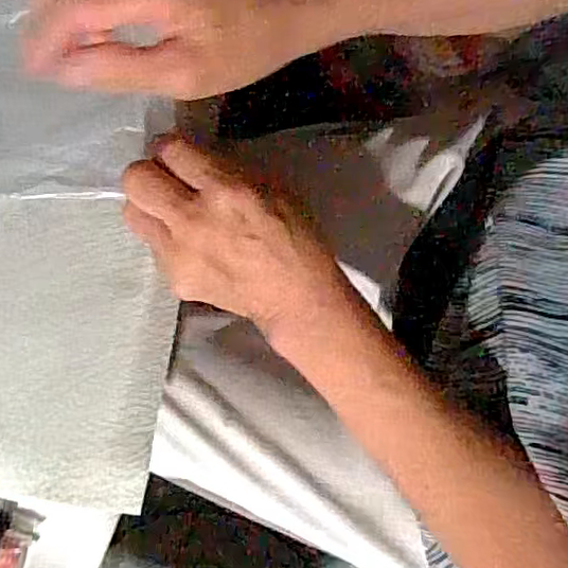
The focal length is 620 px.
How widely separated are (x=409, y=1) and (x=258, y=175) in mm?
179

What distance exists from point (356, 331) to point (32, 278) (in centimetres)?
18.0

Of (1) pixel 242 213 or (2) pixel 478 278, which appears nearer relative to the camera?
(1) pixel 242 213

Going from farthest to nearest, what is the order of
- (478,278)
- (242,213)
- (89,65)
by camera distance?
(478,278)
(242,213)
(89,65)

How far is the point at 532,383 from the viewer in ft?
1.056

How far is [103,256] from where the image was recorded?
0.338 metres

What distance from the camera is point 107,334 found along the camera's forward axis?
1.080 feet

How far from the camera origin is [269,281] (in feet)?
1.046

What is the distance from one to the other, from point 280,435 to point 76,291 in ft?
0.513

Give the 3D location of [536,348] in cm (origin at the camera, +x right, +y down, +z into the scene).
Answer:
(12.3, 3.1, 32.9)

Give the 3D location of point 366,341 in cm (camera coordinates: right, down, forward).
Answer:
(4.0, 2.9, 32.4)

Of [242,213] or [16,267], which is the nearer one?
[242,213]

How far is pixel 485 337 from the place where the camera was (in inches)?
14.47

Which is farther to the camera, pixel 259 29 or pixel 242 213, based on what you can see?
pixel 242 213

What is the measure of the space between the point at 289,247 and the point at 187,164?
0.218ft

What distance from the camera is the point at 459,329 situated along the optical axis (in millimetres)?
383

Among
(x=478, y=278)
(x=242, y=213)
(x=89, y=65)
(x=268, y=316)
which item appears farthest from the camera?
(x=478, y=278)

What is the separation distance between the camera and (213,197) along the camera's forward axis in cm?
29.4

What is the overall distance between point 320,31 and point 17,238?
0.198 m

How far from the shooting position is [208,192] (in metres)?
0.295

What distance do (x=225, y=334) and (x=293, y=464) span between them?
9.2 cm

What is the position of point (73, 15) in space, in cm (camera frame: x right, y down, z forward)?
(-8.7, -11.0, 24.1)

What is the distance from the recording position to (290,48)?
11.39 inches
